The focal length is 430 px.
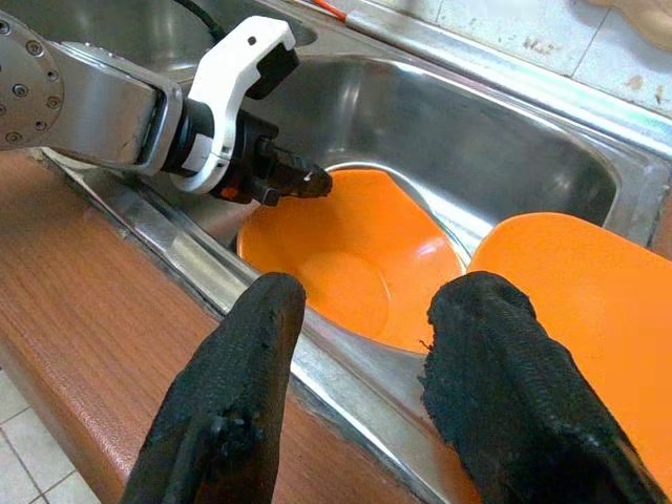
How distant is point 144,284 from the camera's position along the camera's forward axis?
0.656 ft

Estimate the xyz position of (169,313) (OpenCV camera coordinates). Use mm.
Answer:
(-74, 29, 189)

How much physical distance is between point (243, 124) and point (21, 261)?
138mm

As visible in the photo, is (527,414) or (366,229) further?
(366,229)

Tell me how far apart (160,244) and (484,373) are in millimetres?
187

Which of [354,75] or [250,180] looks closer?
[250,180]

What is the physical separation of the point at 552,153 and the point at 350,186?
215 mm

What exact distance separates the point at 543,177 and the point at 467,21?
0.769 ft

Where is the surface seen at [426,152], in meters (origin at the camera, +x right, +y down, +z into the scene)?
(0.113, -0.116, 0.516)

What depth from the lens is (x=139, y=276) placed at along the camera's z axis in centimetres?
20.3

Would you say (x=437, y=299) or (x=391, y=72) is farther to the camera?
(x=391, y=72)

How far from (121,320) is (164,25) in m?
0.55

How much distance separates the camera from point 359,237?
39.8 cm

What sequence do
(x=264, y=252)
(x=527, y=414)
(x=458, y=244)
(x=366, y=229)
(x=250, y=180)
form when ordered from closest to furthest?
(x=527, y=414) → (x=250, y=180) → (x=264, y=252) → (x=366, y=229) → (x=458, y=244)

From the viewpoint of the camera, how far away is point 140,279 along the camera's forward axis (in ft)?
0.66

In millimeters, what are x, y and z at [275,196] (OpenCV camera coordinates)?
(-40, -35, 289)

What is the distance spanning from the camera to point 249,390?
0.06 metres

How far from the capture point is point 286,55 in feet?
0.87

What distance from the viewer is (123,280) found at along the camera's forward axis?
0.654 ft

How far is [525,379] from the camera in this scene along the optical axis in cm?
6.4

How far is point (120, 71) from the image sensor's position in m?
0.21

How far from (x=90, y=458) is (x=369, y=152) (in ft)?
1.52

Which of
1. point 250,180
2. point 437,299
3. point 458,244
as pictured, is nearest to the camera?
point 437,299
